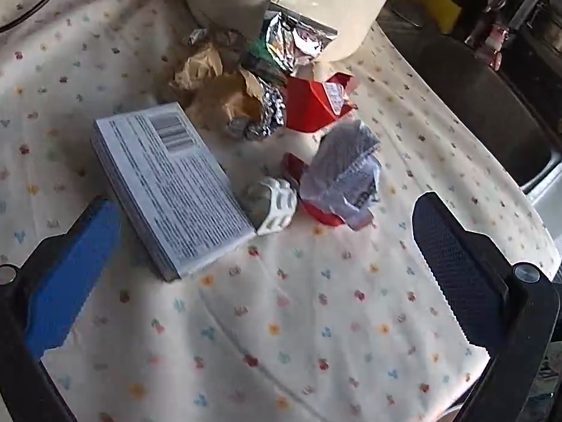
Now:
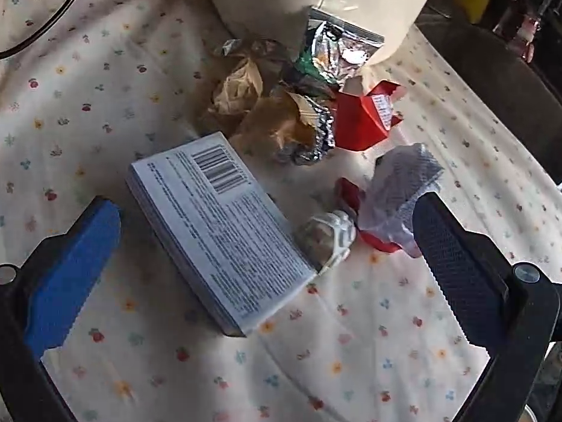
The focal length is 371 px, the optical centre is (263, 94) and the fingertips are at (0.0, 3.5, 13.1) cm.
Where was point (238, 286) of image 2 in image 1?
[179, 232]
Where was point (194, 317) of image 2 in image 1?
[138, 261]
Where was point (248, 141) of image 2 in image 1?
[204, 115]
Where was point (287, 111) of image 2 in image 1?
[236, 85]
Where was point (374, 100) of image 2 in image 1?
[324, 86]
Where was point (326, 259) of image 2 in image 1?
[264, 218]
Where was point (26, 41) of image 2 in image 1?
[15, 21]
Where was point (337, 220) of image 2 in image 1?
[276, 183]
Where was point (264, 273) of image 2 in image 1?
[204, 224]
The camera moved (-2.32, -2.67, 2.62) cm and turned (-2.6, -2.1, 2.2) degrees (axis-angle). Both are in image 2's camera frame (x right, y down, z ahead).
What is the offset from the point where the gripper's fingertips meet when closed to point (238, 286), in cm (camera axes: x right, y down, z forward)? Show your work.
Same point in image 1: (179, 232)
Lens distortion: too large to triangulate
Depth ≈ 16.3 cm
Right of the camera ≈ -1.2 cm
Down from the camera ≈ 9.3 cm
Offset = (right, down, depth) - fingertips = (-1.2, 9.3, 16.3) - (0.0, 3.5, 13.1) = (-1.2, 5.8, 3.2) cm
Between the fingers? no
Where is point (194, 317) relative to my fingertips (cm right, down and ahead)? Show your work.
Same point in image 1: (138, 261)
Lens distortion: too large to triangulate
Depth ≈ 16.5 cm
Right of the camera ≈ -3.6 cm
Down from the camera ≈ 11.5 cm
Offset = (right, down, depth) - fingertips = (-3.6, 11.5, 16.5) - (0.0, 3.5, 13.1) = (-3.6, 8.0, 3.4) cm
Between the fingers? no
